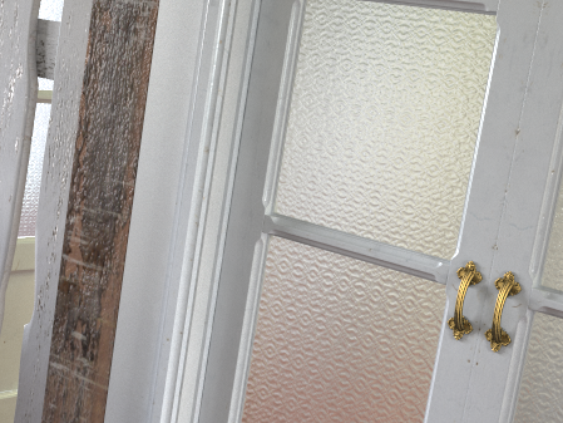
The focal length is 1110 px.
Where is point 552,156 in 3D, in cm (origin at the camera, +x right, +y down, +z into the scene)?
(38, -8, 159)

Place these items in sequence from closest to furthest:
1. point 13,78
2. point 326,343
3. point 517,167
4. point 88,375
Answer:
1. point 517,167
2. point 326,343
3. point 88,375
4. point 13,78

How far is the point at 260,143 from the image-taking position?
6.30 feet

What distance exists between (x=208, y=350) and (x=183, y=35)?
0.56m

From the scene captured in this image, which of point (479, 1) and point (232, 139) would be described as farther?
point (232, 139)

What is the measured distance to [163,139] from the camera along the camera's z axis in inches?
78.8

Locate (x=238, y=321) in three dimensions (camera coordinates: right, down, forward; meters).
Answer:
(-0.08, 0.20, 1.96)

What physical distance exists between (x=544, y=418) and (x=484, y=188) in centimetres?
35

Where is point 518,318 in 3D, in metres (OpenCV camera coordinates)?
(0.35, 0.16, 1.62)

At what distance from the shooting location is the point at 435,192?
173 cm

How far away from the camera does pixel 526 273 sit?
5.30 ft

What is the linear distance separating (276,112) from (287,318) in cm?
35

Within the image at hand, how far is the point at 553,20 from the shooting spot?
1585 mm

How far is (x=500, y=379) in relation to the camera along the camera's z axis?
5.39ft

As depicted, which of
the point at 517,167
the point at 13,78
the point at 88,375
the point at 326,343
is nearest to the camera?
the point at 517,167

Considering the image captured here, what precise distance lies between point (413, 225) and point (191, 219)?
16.1 inches

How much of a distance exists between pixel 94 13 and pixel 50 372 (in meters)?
0.71

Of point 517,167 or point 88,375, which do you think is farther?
point 88,375

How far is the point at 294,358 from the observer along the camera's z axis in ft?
6.24

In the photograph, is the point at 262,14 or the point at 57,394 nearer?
the point at 262,14

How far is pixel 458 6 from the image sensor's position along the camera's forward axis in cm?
169

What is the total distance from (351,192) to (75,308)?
655mm

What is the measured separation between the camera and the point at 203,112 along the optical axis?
191 centimetres
